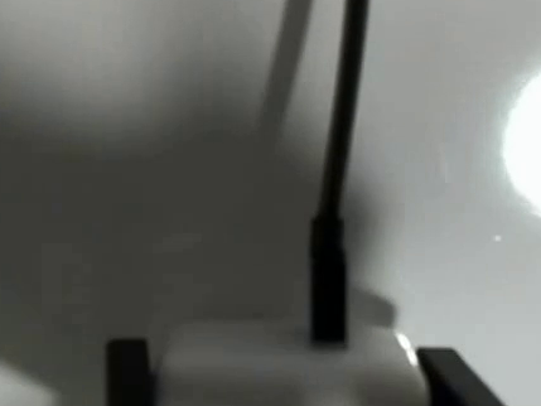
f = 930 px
**Question:** Depth of the point at x=309, y=275 from the viewer (mm)?
**Answer:** 163 mm.

**Question:** Depth of the point at x=261, y=44 from the viewer (mm)?
**Answer:** 158 mm.

**Question:** Depth of the point at x=322, y=53 from the viewer (mm)?
**Answer:** 160 mm.

**Question:** Depth of the point at x=138, y=141 from the viewer (mm)?
**Answer:** 160 mm.

**Question:** Depth of the point at x=38, y=334 from the viewer (mm)?
**Answer:** 170 mm.

**Question:** Depth of the point at x=469, y=93 from the viewer (mm)?
**Answer:** 166 mm.

